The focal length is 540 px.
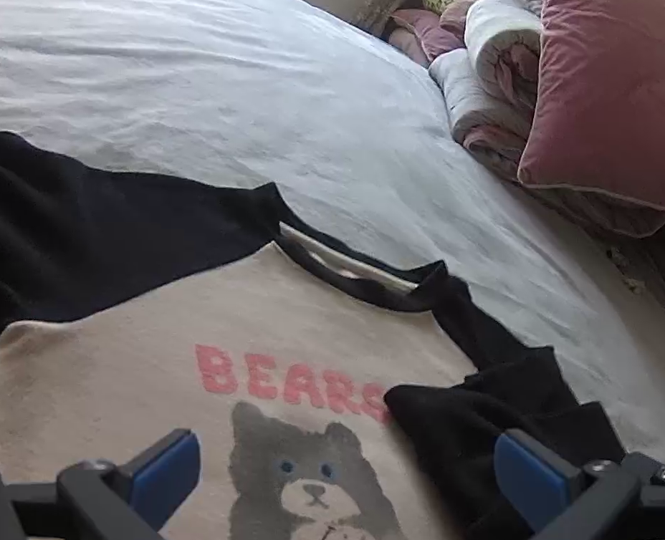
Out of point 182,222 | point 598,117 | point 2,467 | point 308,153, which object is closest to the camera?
point 2,467

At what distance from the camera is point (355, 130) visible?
0.61m

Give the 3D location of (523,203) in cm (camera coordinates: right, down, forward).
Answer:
(30.2, -11.0, 81.4)

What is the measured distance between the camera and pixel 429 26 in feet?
5.62

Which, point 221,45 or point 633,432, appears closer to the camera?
point 633,432

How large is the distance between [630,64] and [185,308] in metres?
0.76

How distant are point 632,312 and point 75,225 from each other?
717 millimetres

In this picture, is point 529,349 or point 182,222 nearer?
point 182,222

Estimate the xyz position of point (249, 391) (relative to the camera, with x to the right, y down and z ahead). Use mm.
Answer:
(-37, 54, 232)

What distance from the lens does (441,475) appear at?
0.24 meters

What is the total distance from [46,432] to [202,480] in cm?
6.1

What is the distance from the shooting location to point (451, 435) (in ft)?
0.84

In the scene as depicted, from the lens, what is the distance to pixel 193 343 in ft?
0.77

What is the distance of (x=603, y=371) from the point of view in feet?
1.58

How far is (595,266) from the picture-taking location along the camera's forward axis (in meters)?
0.76

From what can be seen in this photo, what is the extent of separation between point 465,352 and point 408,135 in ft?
1.40

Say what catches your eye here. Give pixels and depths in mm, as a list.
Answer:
- beige shirt (123,379): 198 mm
- pale grey-blue sheet (102,21): 477 mm
- dusty pink pillow (632,85): 677 mm

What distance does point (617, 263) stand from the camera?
85.6cm
